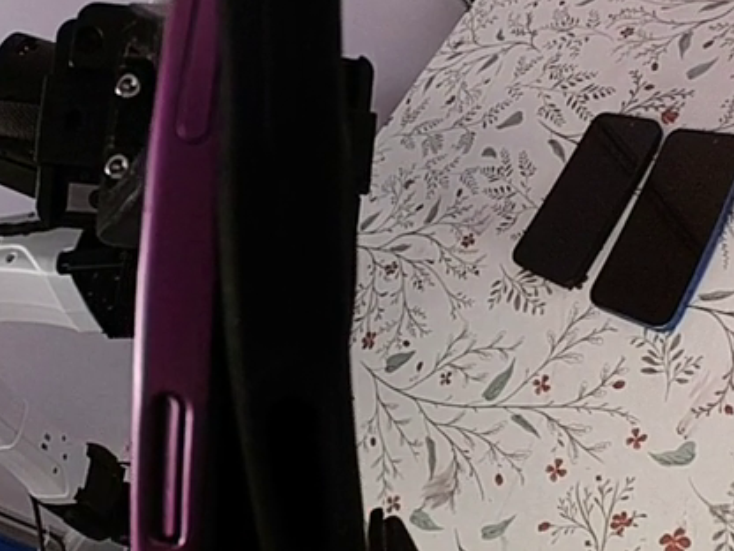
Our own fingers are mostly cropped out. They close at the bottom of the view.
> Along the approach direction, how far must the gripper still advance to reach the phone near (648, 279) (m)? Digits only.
0.237
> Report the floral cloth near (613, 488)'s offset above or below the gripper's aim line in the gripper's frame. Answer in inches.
6.7 down
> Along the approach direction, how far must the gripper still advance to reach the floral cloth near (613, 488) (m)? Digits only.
0.144
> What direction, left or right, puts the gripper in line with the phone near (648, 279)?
right
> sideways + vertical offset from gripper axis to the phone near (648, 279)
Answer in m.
0.203 to the right and 0.086 down
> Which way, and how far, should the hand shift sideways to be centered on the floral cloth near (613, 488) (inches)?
6.4 to the right
